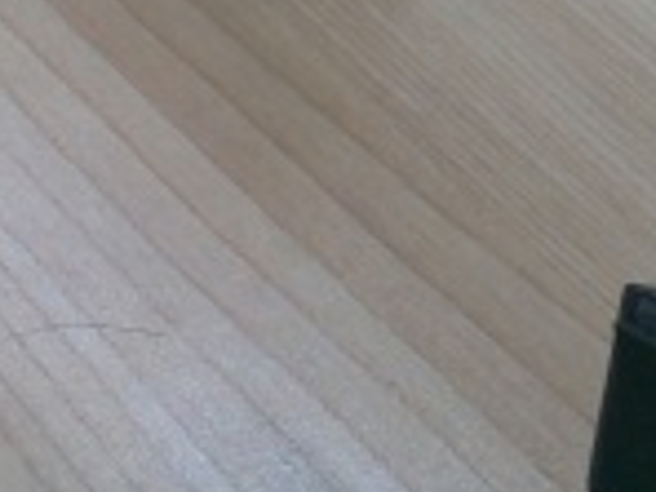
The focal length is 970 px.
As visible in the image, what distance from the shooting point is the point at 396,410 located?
0.145 m

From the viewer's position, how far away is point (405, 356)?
14.9 centimetres

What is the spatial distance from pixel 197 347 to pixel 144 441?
0.054 ft

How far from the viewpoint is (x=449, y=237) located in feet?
0.532

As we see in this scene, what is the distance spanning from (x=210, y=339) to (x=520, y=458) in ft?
0.152

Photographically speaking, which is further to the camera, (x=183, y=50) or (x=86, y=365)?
(x=183, y=50)

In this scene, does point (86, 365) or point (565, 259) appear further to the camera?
point (565, 259)

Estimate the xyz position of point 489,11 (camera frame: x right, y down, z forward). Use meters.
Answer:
(0.028, -0.043, 0.191)

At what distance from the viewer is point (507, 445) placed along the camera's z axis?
0.477 ft

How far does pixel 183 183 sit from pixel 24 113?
3.0 centimetres

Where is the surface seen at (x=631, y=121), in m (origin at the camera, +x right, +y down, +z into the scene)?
(0.050, -0.021, 0.182)

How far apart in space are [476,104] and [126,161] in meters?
0.062

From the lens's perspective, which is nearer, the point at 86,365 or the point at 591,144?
the point at 86,365

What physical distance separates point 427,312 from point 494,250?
0.65 inches

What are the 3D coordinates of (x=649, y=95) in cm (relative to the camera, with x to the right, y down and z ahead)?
(5.4, -2.6, 18.7)

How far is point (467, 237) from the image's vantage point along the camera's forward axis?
163 mm

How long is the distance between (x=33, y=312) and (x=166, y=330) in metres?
0.020

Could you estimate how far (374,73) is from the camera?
177 mm

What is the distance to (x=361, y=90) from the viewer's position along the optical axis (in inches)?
6.87

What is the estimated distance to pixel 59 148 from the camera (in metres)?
0.155

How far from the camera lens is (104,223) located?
15.0 centimetres
